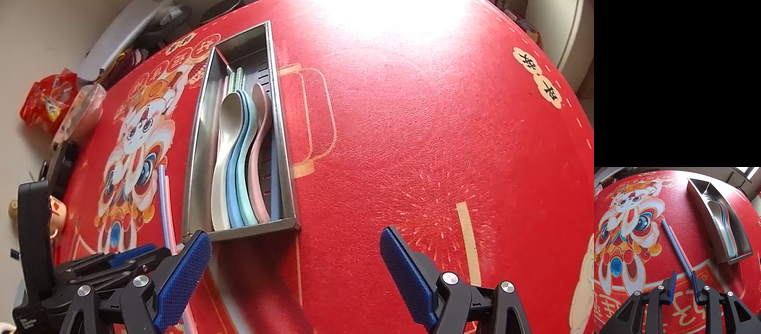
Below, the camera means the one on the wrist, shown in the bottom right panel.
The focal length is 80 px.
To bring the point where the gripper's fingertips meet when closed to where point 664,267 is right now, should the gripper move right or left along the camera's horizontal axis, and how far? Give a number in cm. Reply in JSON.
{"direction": "left", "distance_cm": 3.2}

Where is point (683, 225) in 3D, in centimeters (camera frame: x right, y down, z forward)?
(1.3, -5.3, 16.0)

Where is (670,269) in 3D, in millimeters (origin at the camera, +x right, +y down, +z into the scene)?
(-11, 32, 132)

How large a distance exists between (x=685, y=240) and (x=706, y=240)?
4.4cm

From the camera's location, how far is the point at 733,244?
0.464 ft

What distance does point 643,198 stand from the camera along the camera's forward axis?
17.6 centimetres

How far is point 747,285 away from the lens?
0.444 ft

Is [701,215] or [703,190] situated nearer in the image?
[701,215]

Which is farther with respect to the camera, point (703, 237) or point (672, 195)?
point (672, 195)

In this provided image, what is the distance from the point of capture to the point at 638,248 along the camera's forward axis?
0.445ft

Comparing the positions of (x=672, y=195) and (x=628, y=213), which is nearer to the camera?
(x=628, y=213)

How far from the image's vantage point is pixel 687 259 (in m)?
0.14

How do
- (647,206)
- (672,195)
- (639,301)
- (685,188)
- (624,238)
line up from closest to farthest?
1. (639,301)
2. (624,238)
3. (647,206)
4. (672,195)
5. (685,188)

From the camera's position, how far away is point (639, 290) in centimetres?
11.4

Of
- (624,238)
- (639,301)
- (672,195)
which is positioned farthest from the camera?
(672,195)

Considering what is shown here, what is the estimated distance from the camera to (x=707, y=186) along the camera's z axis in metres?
0.21

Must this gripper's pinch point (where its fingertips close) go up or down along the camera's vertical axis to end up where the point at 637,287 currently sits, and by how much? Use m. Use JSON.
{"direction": "down", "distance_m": 0.026}

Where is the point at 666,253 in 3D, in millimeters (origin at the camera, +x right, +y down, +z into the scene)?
(-19, 6, 139)

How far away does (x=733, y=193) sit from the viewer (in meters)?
0.28

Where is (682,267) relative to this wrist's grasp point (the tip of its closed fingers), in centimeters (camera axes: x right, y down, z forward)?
(0.0, -0.8, 0.6)

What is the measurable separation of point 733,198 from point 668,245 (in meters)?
0.39

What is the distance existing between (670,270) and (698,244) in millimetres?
72

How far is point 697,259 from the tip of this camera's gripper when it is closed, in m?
0.04

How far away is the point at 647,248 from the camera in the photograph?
0.14 meters

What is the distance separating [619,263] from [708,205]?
0.23 metres

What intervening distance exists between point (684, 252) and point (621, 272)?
0.13 metres

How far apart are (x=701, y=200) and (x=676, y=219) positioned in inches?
2.96
